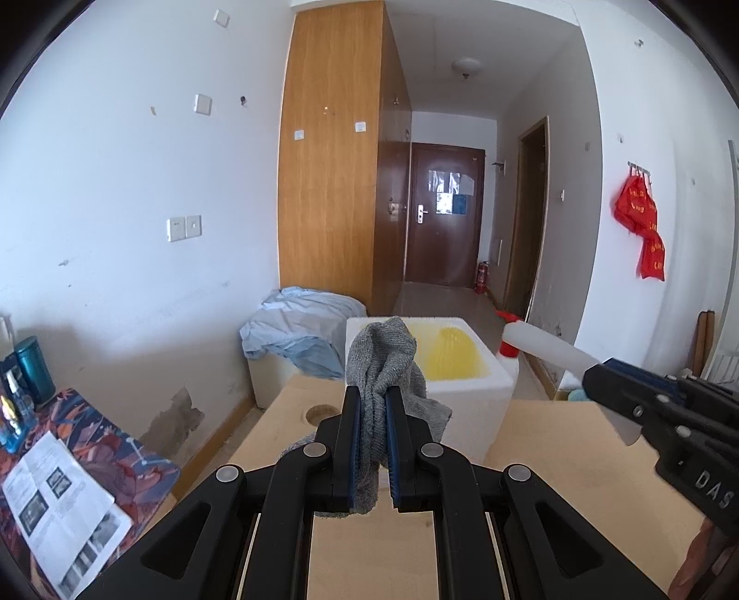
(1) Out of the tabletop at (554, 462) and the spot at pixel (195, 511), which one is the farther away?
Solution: The tabletop at (554, 462) sits farther back.
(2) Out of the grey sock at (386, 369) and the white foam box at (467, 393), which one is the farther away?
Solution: The white foam box sits farther back.
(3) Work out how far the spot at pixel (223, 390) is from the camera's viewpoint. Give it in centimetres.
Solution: That's 121.5 cm.
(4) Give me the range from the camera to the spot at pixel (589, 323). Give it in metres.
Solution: Depth: 1.301 m.
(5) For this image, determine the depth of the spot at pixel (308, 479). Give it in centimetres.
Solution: Roughly 7.0 cm from the viewpoint.
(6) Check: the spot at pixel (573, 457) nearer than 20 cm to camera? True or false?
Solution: false
